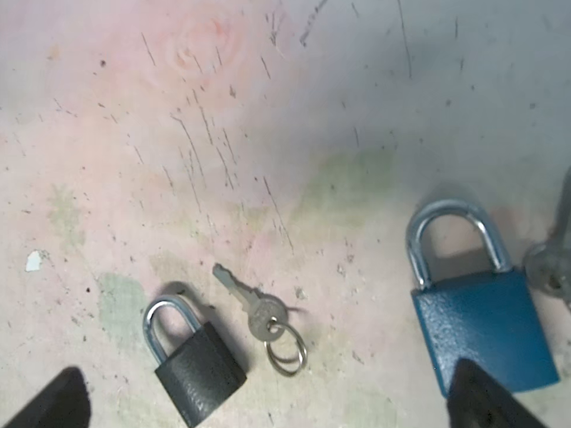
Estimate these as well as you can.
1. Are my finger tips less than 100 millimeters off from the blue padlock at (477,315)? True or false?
true
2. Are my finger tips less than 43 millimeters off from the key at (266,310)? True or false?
false
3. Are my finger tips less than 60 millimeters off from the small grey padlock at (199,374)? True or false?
false
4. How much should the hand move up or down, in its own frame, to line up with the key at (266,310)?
down: 43 millimeters
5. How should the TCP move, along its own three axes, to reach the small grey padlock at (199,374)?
left: 25 millimeters, down: 66 millimeters, forward: 51 millimeters
